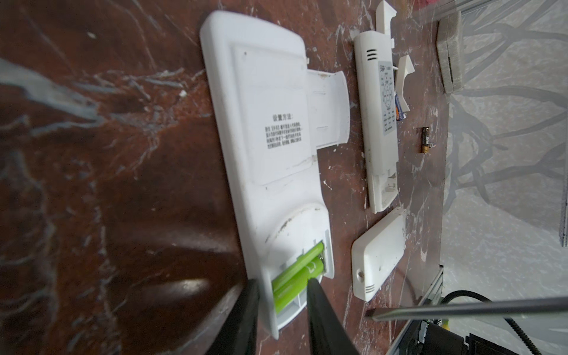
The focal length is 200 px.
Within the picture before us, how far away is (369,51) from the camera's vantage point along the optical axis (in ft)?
0.54

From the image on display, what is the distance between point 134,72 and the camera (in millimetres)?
70

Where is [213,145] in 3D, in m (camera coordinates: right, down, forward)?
(-0.032, -0.013, 0.091)

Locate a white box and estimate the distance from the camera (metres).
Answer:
(379, 255), 0.191 metres

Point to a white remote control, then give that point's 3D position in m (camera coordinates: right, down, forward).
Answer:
(267,123), at (-0.007, -0.022, 0.089)

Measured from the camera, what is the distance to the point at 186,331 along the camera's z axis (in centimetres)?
8.6

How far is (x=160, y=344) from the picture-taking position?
0.08m

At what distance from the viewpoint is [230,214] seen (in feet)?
0.32

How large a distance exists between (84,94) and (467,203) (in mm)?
784

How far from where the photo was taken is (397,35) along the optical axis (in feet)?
0.81

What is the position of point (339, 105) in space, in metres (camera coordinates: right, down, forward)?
(0.044, -0.053, 0.157)

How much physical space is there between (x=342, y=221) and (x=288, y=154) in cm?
10.1

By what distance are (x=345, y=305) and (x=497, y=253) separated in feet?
2.02

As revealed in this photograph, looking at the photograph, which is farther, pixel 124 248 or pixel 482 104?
pixel 482 104

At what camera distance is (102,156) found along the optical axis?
65 mm

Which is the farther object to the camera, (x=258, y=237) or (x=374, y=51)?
(x=374, y=51)

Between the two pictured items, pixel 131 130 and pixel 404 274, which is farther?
pixel 404 274

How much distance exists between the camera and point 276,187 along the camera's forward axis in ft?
0.31

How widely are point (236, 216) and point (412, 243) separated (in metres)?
0.36
